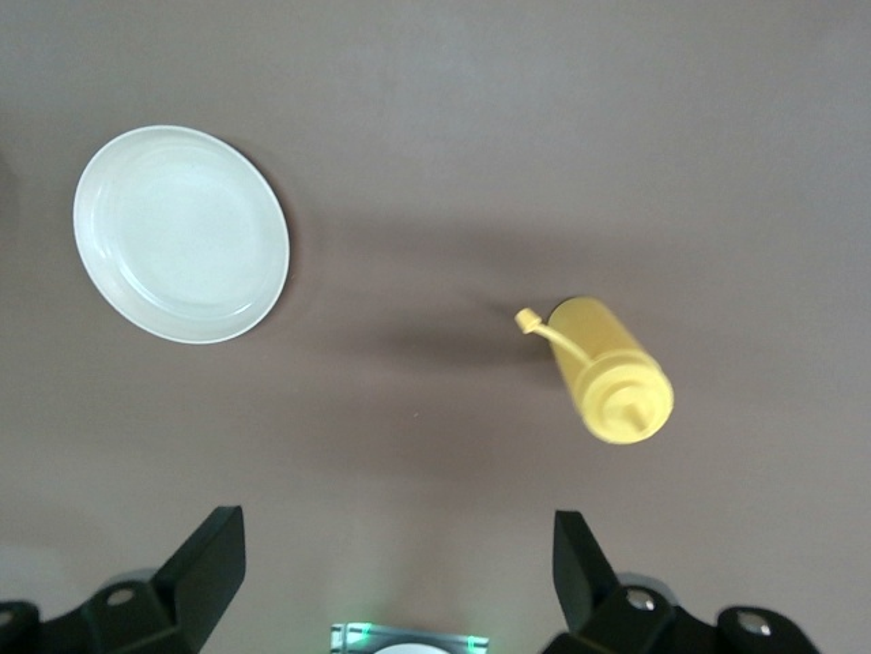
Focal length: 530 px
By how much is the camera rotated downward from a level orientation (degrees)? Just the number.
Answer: 70
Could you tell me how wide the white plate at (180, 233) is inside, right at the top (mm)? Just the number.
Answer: 187
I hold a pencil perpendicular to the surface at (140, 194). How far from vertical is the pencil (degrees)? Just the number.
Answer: 9
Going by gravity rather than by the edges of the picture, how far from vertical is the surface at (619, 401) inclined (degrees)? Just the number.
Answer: 75
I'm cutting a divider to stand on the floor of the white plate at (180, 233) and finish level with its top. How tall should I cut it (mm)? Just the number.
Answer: 17
